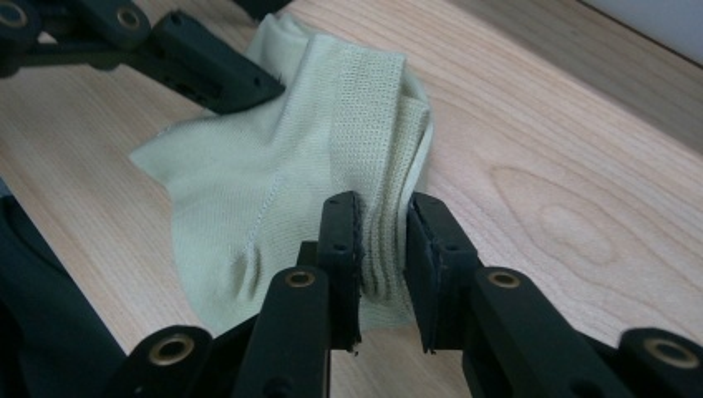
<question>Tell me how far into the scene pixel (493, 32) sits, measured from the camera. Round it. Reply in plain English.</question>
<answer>The camera is separated from pixel (493, 32) by 13cm.</answer>
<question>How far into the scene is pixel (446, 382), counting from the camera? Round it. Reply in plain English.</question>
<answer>The picture puts pixel (446, 382) at a depth of 11cm.</answer>
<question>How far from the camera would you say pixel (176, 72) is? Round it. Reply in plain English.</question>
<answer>Pixel (176, 72) is at a depth of 11cm.</answer>
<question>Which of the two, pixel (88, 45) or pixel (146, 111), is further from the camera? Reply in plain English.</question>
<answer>Of the pair pixel (88, 45) and pixel (146, 111), the one farther out is pixel (146, 111).</answer>
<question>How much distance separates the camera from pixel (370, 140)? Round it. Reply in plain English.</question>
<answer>In this image, the depth of pixel (370, 140) is roughly 9cm.</answer>
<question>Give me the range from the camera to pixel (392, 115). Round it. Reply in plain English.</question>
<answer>In this image, the depth of pixel (392, 115) is roughly 9cm.</answer>
